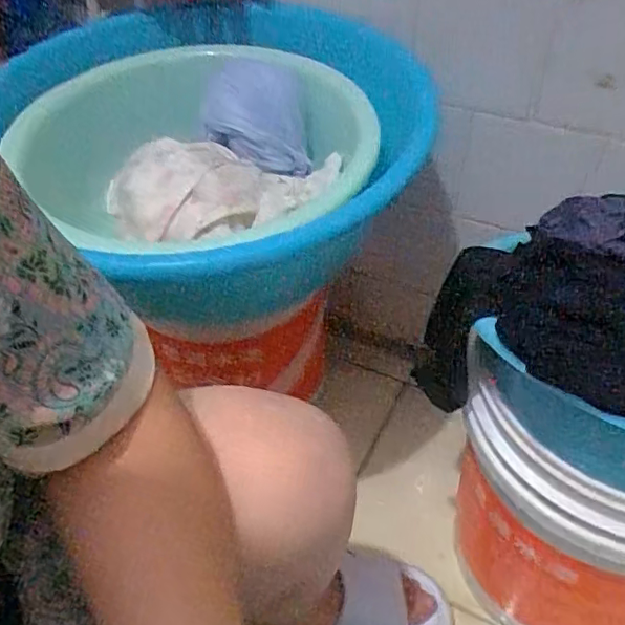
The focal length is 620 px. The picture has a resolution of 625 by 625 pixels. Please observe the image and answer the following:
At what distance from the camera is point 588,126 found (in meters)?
0.700

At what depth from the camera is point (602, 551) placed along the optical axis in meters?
0.511

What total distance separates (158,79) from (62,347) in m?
0.527

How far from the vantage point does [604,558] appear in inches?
20.30

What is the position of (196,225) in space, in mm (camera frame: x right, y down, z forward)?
(-108, -81, 578)

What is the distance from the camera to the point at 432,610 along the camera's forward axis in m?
0.728

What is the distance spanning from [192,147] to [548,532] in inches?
19.73

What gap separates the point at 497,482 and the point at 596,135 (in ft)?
1.356

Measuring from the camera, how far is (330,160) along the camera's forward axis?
25.75 inches

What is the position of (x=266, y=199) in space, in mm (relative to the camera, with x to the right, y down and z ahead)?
(-44, -108, 589)

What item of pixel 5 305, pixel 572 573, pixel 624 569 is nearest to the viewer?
pixel 5 305

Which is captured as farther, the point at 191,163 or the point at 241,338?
the point at 241,338

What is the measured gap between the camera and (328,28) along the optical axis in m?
0.683

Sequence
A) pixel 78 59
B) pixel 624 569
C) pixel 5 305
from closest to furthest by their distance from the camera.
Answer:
pixel 5 305 < pixel 624 569 < pixel 78 59

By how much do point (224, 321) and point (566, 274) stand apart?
15.08 inches

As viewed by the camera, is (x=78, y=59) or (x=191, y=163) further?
(x=78, y=59)

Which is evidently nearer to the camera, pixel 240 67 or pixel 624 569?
pixel 624 569

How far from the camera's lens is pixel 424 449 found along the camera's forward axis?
0.900 meters

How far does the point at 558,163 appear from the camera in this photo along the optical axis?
77.3 centimetres

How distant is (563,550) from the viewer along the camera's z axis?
21.61 inches

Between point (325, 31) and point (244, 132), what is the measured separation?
0.146 meters

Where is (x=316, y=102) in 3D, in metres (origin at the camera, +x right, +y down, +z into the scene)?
(0.004, -0.233, 0.683)

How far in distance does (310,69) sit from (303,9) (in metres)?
0.067
